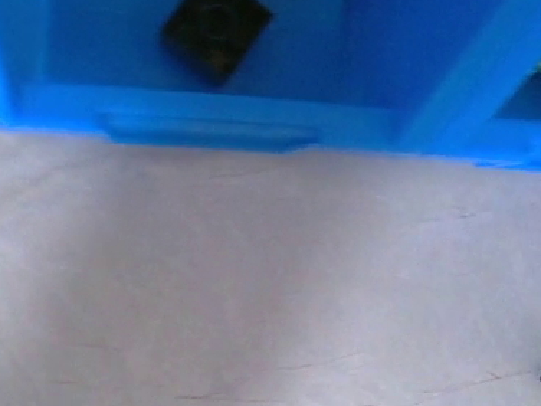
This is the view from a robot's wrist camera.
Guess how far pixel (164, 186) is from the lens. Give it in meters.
0.238 m
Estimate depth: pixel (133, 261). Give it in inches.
9.2 in
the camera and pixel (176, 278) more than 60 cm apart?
No
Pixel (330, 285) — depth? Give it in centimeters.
25.9 cm
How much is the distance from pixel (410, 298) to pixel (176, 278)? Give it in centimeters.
10.9 cm
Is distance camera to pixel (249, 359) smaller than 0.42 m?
Yes
